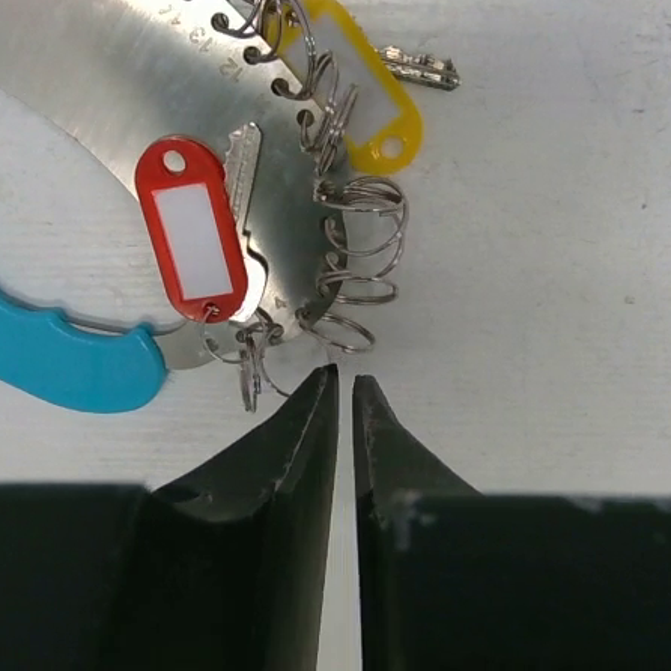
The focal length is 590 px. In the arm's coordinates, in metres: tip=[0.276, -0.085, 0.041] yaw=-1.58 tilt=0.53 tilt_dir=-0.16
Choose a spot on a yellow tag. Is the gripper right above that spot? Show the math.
Yellow tag: pixel (385, 130)
Where the gripper would land: (340, 337)
Error right in the picture ≈ 0.012 m
Error up in the picture ≈ 0.059 m
Picture right, in the arm's axes = (cos(yaw), sin(yaw)) = (cos(-1.58), sin(-1.58)) = (-0.009, -1.000)
Picture up, in the arm's axes = (-sin(yaw), cos(yaw)) = (1.000, -0.009)
Move = error right * picture right + error up * picture up = 0.012 * (-0.009, -1.000) + 0.059 * (1.000, -0.009) = (0.059, -0.013) m
Target = tip + move = (0.276, -0.085) + (0.059, -0.013) = (0.335, -0.098) m
Distance to move = sqrt(0.059^2 + (-0.013)^2) = 0.060 m
Lined up (within 0.02 m)? 0.060 >= 0.02, so no
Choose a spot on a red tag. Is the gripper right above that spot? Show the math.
Red tag: pixel (181, 185)
Where the gripper would land: (340, 337)
Error right in the picture ≈ -0.040 m
Error up in the picture ≈ 0.047 m
Picture right, in the arm's axes = (cos(yaw), sin(yaw)) = (cos(-1.58), sin(-1.58)) = (-0.009, -1.000)
Picture up, in the arm's axes = (-sin(yaw), cos(yaw)) = (1.000, -0.009)
Move = error right * picture right + error up * picture up = -0.040 * (-0.009, -1.000) + 0.047 * (1.000, -0.009) = (0.047, 0.040) m
Target = tip + move = (0.276, -0.085) + (0.047, 0.040) = (0.323, -0.045) m
Distance to move = sqrt(0.047^2 + 0.040^2) = 0.062 m
Lined up (within 0.02 m)? 0.062 >= 0.02, so no
